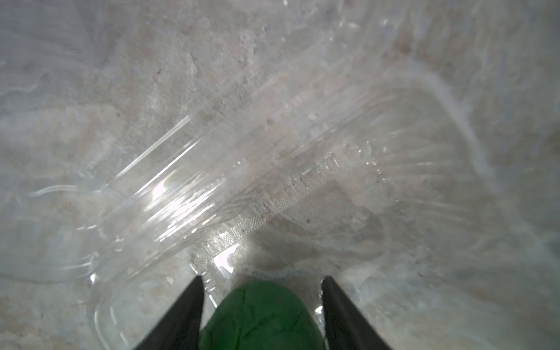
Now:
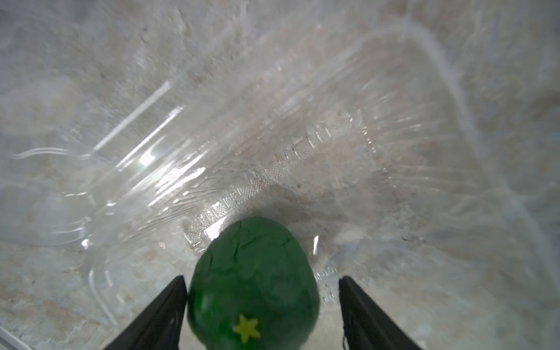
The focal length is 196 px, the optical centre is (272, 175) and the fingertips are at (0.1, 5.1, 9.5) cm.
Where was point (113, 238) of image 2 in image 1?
[121, 273]
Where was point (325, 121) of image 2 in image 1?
[334, 152]
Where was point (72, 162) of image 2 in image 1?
[85, 197]
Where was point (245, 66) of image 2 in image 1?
[254, 105]
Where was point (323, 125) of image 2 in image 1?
[332, 156]
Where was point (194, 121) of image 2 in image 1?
[204, 158]
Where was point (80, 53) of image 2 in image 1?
[99, 95]
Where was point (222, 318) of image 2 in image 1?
out of view
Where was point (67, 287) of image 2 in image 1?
[75, 321]
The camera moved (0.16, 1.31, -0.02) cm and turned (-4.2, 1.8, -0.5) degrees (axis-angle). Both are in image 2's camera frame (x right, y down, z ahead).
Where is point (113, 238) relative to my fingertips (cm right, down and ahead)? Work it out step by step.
Same point in image 1: (121, 273)
Lens distortion: small, but non-square pixels can throw off triangulation
Depth by eye ≈ 15.8 cm
Right of the camera ≈ -12.8 cm
Down from the camera ≈ 4.8 cm
Offset = (right, down, depth) − fingertips = (-12.8, 4.8, 15.8) − (0.1, 5.1, 9.5) = (-12.9, -0.3, 6.3) cm
Between the fingers? no
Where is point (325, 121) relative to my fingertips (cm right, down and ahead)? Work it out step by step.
Same point in image 1: (334, 152)
Lens distortion: small, but non-square pixels can throw off triangulation
Depth by eye ≈ 13.3 cm
Right of the camera ≈ 3.6 cm
Down from the camera ≈ -3.4 cm
Offset = (right, down, depth) − fingertips = (3.6, -3.4, 13.3) − (0.1, 5.1, 9.5) = (3.5, -8.5, 3.8) cm
Between the fingers? no
